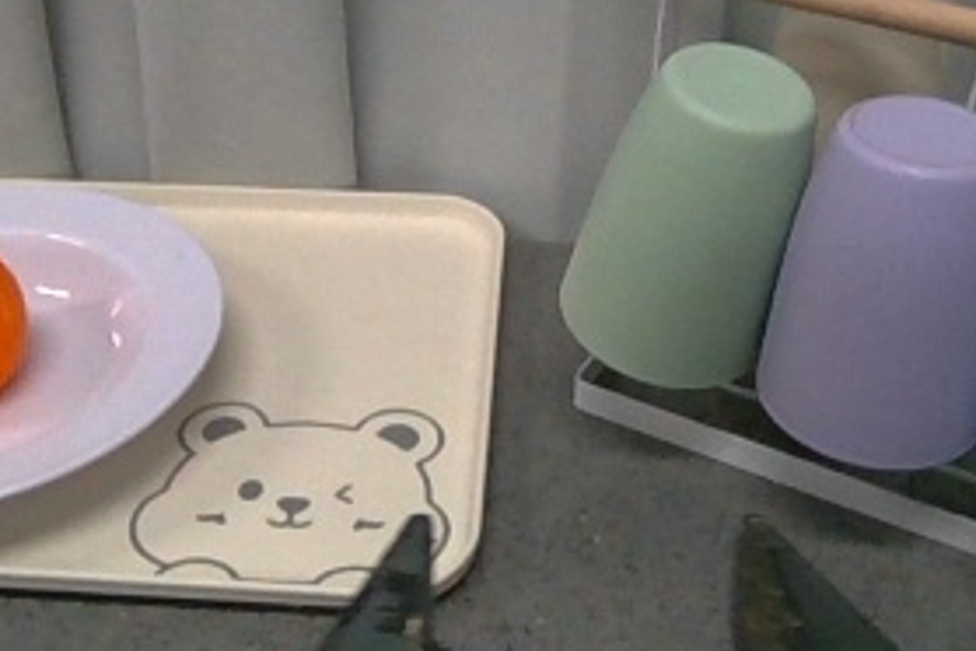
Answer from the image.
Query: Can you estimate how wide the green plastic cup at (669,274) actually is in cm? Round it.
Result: 7
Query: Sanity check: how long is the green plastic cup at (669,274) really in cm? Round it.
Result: 12
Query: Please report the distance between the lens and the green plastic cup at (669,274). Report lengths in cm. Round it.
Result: 48
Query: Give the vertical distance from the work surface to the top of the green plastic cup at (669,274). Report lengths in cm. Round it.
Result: 16
